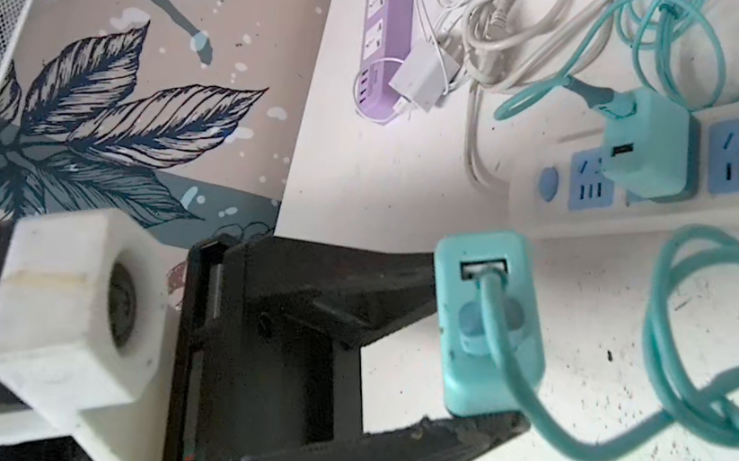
Which one is closer to the lens, the point at 389,273 or the point at 699,185, in this image?
[A] the point at 389,273 [B] the point at 699,185
A
Now find how far the point at 170,69 is from the point at 239,428.
[A] 72.2 cm [B] 7.9 cm [C] 34.5 cm [D] 16.5 cm
A
Distance of the point at 172,412 from the lens?
[A] 32.3 cm [B] 20.0 cm
B
